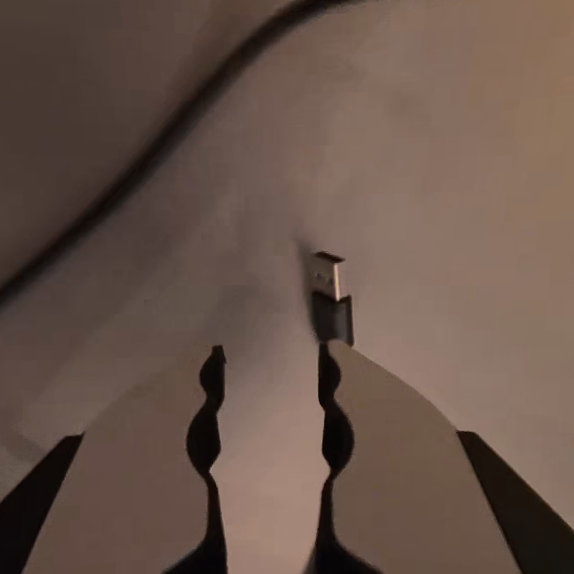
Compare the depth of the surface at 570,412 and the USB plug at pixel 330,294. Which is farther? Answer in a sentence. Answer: Seen from the camera, of the surface at 570,412 and the USB plug at pixel 330,294 the further one is the surface at 570,412.
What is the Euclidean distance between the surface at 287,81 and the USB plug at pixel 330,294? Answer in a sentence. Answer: The segment joining the surface at 287,81 and the USB plug at pixel 330,294 has a length of 0.062m.
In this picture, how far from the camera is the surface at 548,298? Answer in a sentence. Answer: The surface at 548,298 has a depth from the camera of 0.186m.
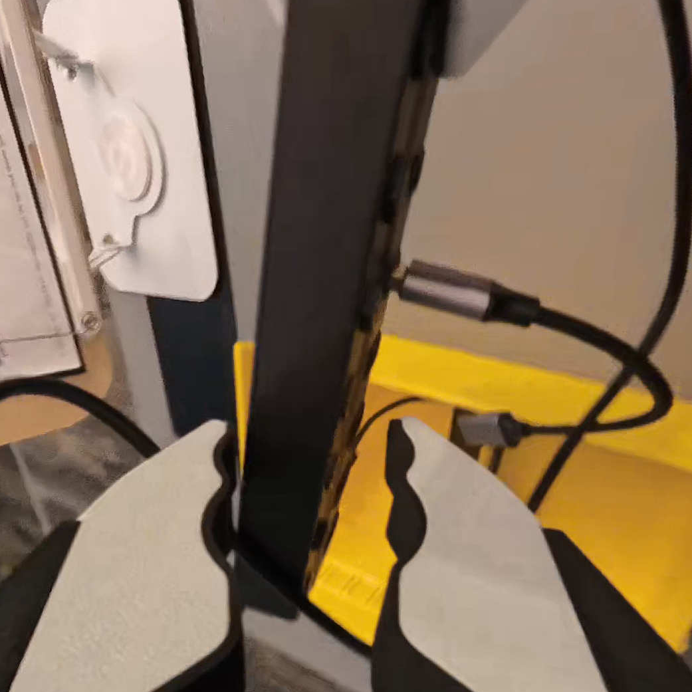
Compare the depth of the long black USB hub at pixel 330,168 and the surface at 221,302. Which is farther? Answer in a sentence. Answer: Seen from the camera, of the long black USB hub at pixel 330,168 and the surface at 221,302 the further one is the surface at 221,302.
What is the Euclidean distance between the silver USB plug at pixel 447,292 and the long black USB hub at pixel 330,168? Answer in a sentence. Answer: The segment joining the silver USB plug at pixel 447,292 and the long black USB hub at pixel 330,168 has a length of 0.044m.
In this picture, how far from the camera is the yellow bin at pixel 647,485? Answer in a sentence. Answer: The yellow bin at pixel 647,485 has a depth from the camera of 0.335m.
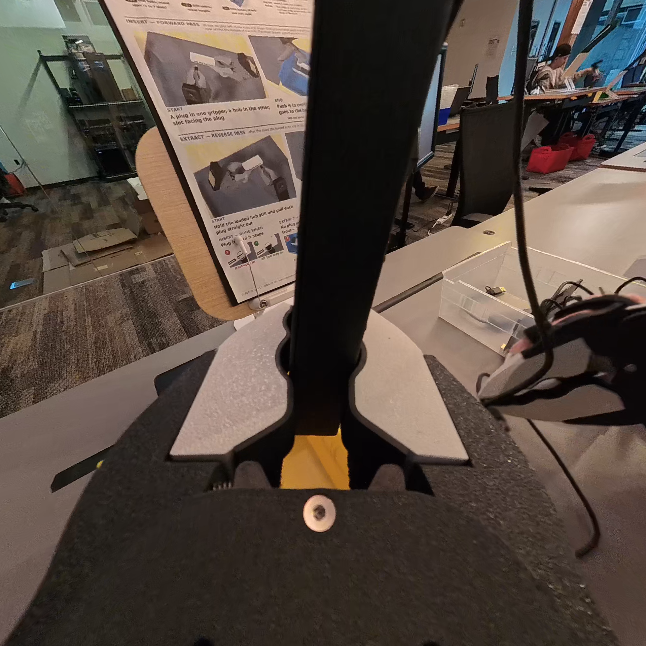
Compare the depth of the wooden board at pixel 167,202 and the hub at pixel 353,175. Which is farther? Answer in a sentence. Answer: Seen from the camera, of the wooden board at pixel 167,202 and the hub at pixel 353,175 the further one is the wooden board.
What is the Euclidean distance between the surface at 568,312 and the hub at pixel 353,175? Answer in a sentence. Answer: The segment joining the surface at 568,312 and the hub at pixel 353,175 has a length of 0.312m.
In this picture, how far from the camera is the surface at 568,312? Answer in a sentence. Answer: The surface at 568,312 has a depth from the camera of 0.262m.
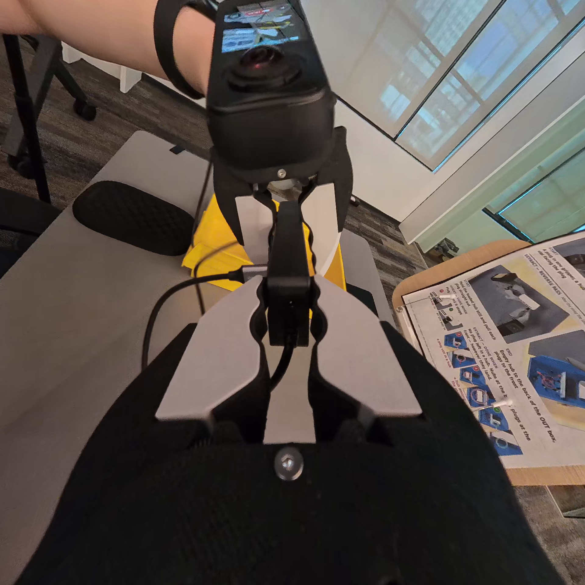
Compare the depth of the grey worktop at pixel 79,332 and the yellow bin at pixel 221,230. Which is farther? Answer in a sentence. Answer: Seen from the camera, of the grey worktop at pixel 79,332 and the yellow bin at pixel 221,230 the further one is the yellow bin.
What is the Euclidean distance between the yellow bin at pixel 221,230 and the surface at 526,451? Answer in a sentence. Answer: The segment joining the yellow bin at pixel 221,230 and the surface at 526,451 has a length of 0.609m.
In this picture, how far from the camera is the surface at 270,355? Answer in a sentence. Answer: The surface at 270,355 has a depth from the camera of 0.437m.
